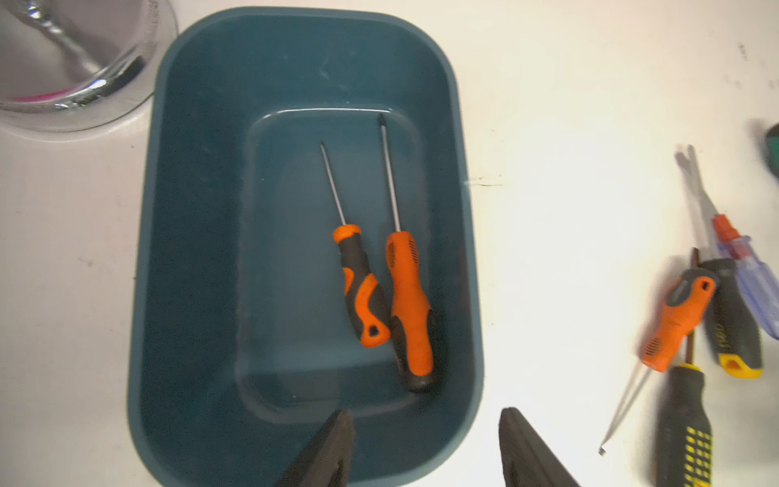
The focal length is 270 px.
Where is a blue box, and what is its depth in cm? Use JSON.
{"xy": [190, 252], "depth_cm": 15.7}
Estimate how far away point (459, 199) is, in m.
0.160
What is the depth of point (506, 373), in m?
0.206
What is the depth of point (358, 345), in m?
0.194
